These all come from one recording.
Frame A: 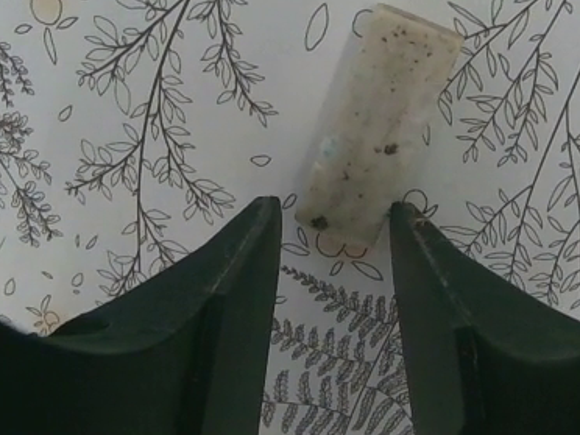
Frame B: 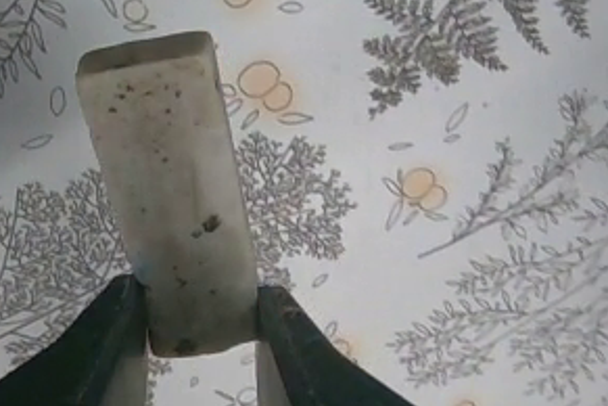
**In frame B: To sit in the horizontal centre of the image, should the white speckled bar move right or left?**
Right

